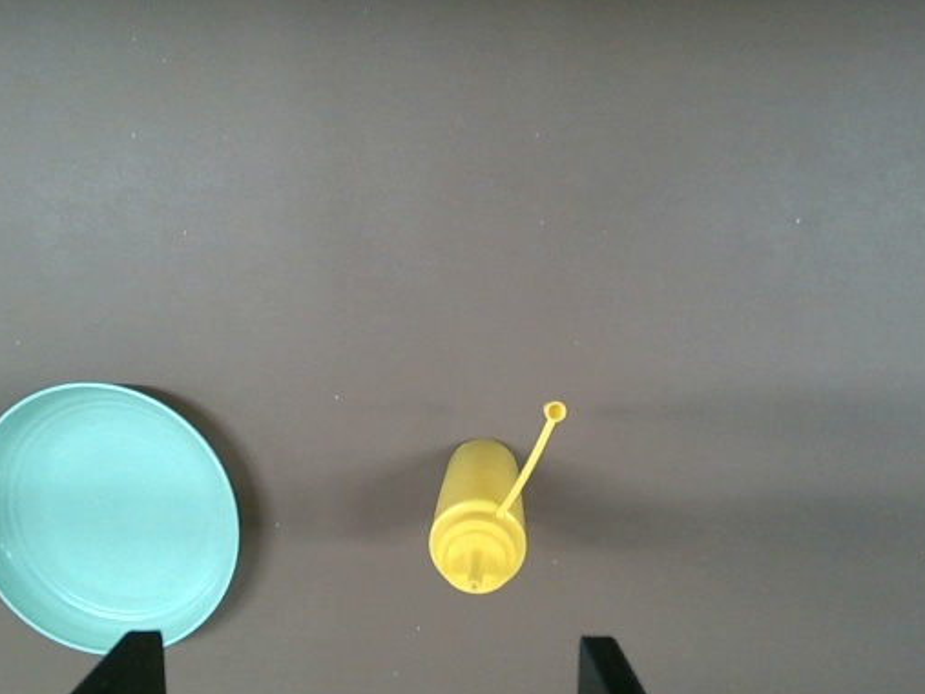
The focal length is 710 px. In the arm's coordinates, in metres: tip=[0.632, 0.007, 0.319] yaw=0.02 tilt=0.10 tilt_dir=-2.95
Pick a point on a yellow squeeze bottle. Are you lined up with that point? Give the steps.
Yellow squeeze bottle: at (478, 528)
Where the gripper would land: (449, 419)
Error right in the picture: about 0.021 m
Error up in the picture: about -0.027 m
Picture right, in the arm's axes = (cos(yaw), sin(yaw)) = (cos(0.02), sin(0.02)) = (1.000, 0.020)
Picture up, in the arm's axes = (-sin(yaw), cos(yaw)) = (-0.020, 1.000)
Move = error right * picture right + error up * picture up = 0.021 * (1.000, 0.020) + (-0.027) * (-0.020, 1.000) = (0.022, -0.027) m
New position = tip + move = (0.632, 0.007) + (0.022, -0.027) = (0.654, -0.020) m
Distance to move = sqrt(0.022^2 + (-0.027)^2) = 0.035 m
Lined up (within 0.02 m)? 0.035 >= 0.02, so no
